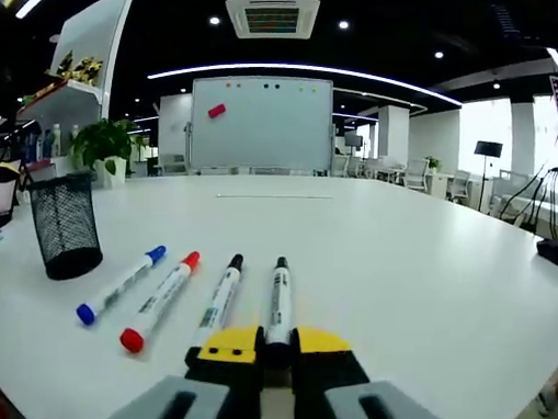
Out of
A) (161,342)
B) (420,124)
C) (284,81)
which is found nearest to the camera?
(161,342)

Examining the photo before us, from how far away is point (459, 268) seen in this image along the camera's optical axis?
0.641 ft

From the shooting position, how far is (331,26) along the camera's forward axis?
8.755ft

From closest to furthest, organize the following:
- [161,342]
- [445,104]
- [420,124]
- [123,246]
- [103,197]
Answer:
[161,342], [123,246], [103,197], [445,104], [420,124]

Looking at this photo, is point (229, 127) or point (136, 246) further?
point (229, 127)

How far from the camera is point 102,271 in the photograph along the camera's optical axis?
17.9 cm

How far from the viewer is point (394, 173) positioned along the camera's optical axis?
12.277 feet

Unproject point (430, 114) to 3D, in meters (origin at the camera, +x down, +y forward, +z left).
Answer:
(-2.784, 5.234, -4.355)

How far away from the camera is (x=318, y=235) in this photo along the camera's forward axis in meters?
0.306

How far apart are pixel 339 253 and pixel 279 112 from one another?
125.3cm

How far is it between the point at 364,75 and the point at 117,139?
423.2cm

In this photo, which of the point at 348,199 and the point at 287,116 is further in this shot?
the point at 287,116

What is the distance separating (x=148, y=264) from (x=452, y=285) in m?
0.288

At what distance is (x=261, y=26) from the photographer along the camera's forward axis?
83.83 inches

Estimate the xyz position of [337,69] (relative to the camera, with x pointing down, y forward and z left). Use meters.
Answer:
(-2.560, 3.573, -1.050)

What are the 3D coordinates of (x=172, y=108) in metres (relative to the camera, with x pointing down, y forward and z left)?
(-2.424, 4.702, 2.518)

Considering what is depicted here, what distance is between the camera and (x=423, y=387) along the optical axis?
7.5 cm

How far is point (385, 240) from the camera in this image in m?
0.286

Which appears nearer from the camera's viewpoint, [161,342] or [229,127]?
[161,342]

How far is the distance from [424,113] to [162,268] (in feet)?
24.501

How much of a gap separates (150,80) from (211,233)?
5.456 metres

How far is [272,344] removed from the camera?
0.305ft

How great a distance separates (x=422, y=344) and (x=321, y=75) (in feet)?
17.733
